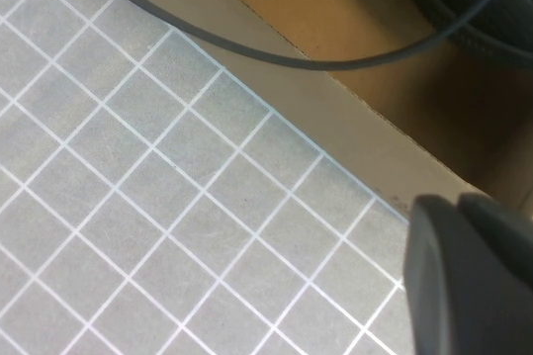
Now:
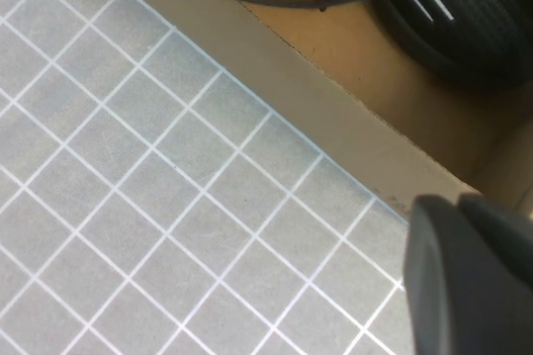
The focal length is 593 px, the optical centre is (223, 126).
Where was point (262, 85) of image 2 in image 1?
[262, 84]
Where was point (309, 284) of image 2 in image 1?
[309, 284]
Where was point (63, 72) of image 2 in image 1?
[63, 72]
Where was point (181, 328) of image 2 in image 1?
[181, 328]
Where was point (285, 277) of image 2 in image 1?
[285, 277]
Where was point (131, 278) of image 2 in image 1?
[131, 277]
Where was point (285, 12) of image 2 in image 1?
[285, 11]
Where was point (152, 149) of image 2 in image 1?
[153, 149]
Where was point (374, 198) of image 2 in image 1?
[374, 197]
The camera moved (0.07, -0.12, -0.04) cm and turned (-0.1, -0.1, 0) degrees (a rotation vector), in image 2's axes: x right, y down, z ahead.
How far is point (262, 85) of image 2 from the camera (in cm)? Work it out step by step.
Match in image 1: (262, 84)
Lens distortion: small
Without the rotation = (262, 84) rotated by (0.1, 0.1, 0) degrees = (263, 83)
Disparity in y = 83 - 85 = -2 px, too small to triangulate
Estimated depth ≈ 40.5 cm
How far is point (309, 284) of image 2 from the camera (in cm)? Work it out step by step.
Match in image 1: (309, 284)
Lens distortion: small
Without the rotation = (309, 284) rotated by (0.1, 0.1, 0) degrees = (310, 283)
Disparity in x = 310 - 309 = 1 px, too small to triangulate
Estimated depth ≈ 41.0 cm
